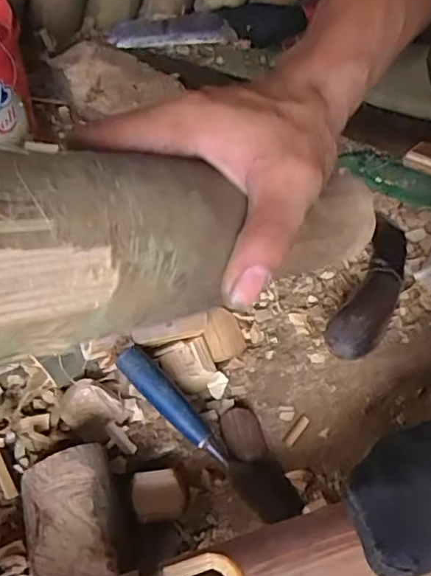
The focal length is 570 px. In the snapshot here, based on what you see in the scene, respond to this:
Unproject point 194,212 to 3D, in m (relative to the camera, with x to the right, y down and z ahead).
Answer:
(-0.008, -0.029, 0.219)

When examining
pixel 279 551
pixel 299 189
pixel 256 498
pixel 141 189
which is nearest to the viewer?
pixel 141 189

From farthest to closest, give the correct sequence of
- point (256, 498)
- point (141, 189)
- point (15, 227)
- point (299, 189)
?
1. point (256, 498)
2. point (299, 189)
3. point (141, 189)
4. point (15, 227)

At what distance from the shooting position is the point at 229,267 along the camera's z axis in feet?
0.76

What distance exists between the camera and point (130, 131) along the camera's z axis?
0.777ft

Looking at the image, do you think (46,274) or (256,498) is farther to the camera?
(256,498)

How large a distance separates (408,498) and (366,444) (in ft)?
0.39

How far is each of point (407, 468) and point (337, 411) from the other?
4.52 inches

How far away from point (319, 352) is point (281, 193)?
12.66 inches

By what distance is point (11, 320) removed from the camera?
0.16 m

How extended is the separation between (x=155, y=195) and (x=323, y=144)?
88 mm

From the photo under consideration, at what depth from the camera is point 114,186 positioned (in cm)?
19.4

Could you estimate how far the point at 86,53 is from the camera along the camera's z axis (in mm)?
654

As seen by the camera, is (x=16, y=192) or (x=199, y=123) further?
(x=199, y=123)

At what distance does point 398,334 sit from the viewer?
1.844 feet

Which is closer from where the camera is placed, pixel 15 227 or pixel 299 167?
pixel 15 227

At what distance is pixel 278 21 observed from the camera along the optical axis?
78.5cm

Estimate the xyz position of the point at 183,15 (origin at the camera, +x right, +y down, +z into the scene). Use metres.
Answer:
(-0.044, -0.365, 0.775)

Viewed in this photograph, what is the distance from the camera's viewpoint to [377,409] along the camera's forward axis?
1.687ft

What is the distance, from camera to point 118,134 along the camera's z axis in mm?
236

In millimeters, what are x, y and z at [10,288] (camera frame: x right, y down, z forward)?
(-58, 0, 157)

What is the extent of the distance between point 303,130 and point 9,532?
364mm

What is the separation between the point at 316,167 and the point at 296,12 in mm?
636
